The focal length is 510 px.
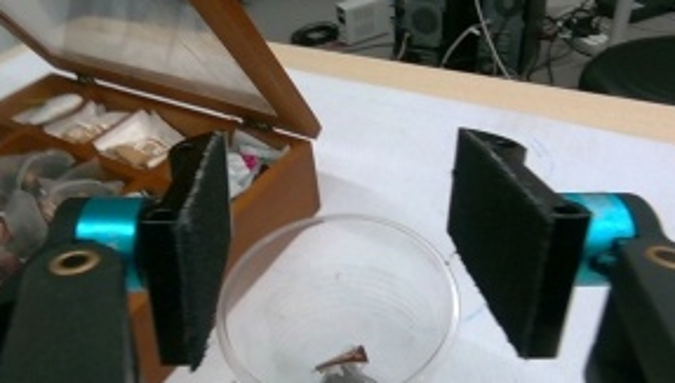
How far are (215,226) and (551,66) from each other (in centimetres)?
190.8

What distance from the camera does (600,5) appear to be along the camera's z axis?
2017mm

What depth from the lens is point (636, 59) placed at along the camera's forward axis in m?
0.881

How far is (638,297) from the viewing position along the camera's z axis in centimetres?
7.0

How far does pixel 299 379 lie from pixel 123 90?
0.269 metres

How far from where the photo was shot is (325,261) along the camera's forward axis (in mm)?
179

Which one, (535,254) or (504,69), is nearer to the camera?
(535,254)

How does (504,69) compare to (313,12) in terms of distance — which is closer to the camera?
(504,69)

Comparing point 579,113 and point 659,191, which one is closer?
point 659,191

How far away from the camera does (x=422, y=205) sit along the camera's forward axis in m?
0.314

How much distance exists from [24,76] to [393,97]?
407 millimetres

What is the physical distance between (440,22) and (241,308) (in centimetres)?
151.1

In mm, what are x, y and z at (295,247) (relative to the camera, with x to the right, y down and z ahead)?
(-15, 19, 172)

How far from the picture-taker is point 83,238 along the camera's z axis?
0.257 ft

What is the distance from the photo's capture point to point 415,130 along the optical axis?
14.83 inches

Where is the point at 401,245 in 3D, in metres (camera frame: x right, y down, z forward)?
(0.020, 0.018, 0.169)

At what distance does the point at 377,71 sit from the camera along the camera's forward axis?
0.481m
